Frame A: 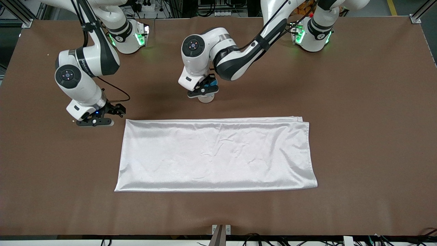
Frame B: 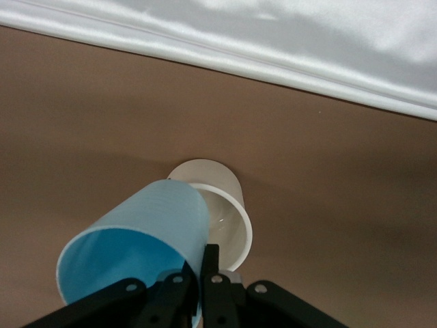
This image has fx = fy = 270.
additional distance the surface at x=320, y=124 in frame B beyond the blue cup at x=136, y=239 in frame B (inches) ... 3.1
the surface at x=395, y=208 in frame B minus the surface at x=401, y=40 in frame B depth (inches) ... 2.2
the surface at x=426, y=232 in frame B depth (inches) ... 11.9
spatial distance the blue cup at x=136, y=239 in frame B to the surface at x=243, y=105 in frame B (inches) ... 6.2
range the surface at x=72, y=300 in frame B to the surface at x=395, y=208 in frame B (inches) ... 12.4
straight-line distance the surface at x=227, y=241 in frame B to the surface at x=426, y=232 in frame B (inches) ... 9.3
